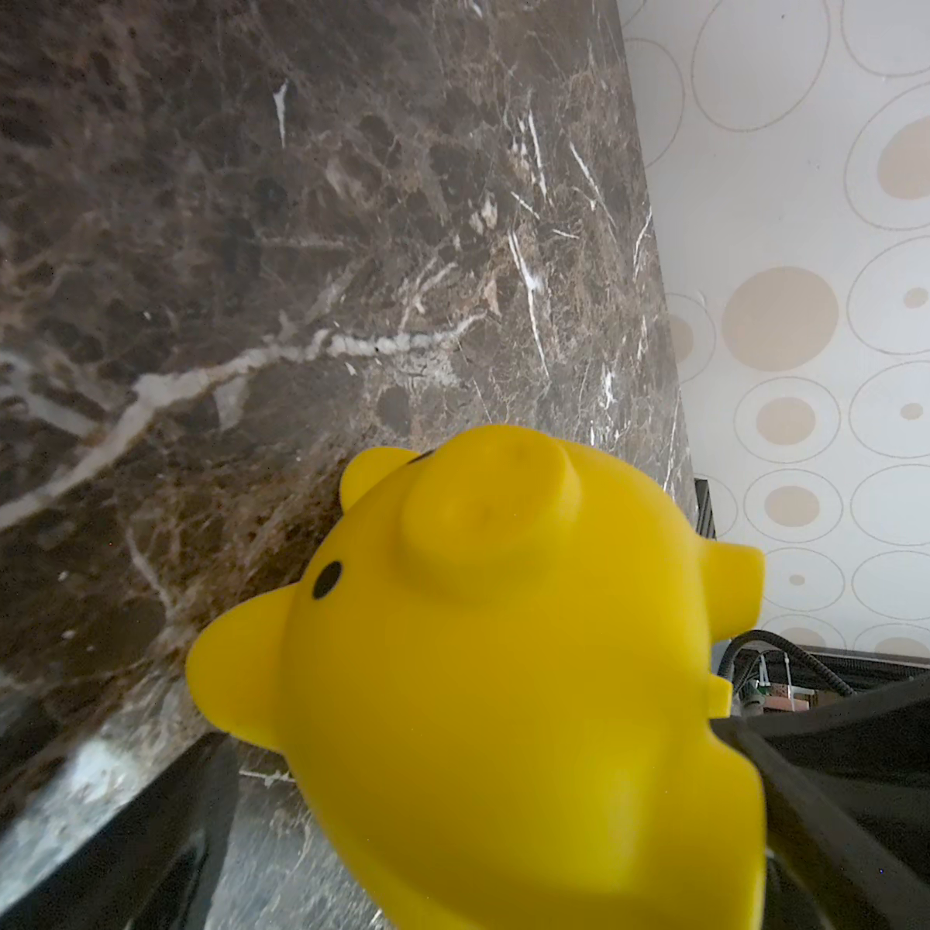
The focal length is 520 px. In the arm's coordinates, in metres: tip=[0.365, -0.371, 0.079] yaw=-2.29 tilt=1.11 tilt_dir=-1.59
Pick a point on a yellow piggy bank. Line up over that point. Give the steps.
Yellow piggy bank: pixel (505, 685)
Where the gripper would land: (478, 759)
Gap right in the image ~ -0.014 m, after correcting for the viewing angle (in raw pixels, the point is right of the landing spot)
Gap up in the image ~ 0.017 m
Image right, in the arm's axes = (cos(yaw), sin(yaw)) = (cos(-2.29), sin(-2.29)) = (-0.659, -0.752)
Image up, in the arm's axes = (-sin(yaw), cos(yaw)) = (0.752, -0.659)
Move = gap right * image right + gap up * image up = -0.014 * (-0.659, -0.752) + 0.017 * (0.752, -0.659) = (0.022, -0.001) m
Target = tip + move = (0.365, -0.371) + (0.022, -0.001) = (0.387, -0.372) m
Distance to move = sqrt(0.022**2 + (-0.001)**2) = 0.022 m
Lined up to begin with (within 0.02 m)? 0.022 >= 0.02, so no
